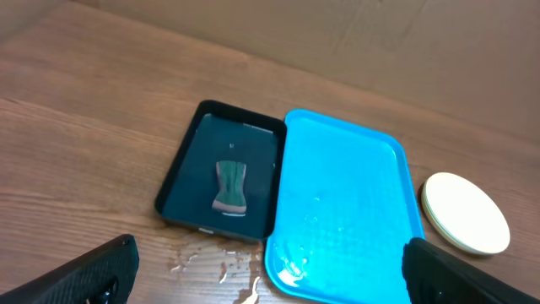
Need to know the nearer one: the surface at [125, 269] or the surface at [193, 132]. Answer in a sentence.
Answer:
Comparing the surface at [125, 269] with the surface at [193, 132], the nearer to the camera is the surface at [125, 269].
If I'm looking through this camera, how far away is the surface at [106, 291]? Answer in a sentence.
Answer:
Along the camera's viewing axis, the surface at [106, 291] is 8 cm out.
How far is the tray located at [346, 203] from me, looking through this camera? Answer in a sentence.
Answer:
The distance between the camera and the tray located at [346, 203] comes out to 54 cm.
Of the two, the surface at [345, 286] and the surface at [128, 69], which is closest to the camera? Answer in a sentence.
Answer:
Depth-wise, of the surface at [345, 286] and the surface at [128, 69], the nearer is the surface at [345, 286].
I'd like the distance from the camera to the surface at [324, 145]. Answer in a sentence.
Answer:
The surface at [324, 145] has a depth from the camera of 62 cm.
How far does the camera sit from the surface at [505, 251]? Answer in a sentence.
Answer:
The depth of the surface at [505, 251] is 57 cm.
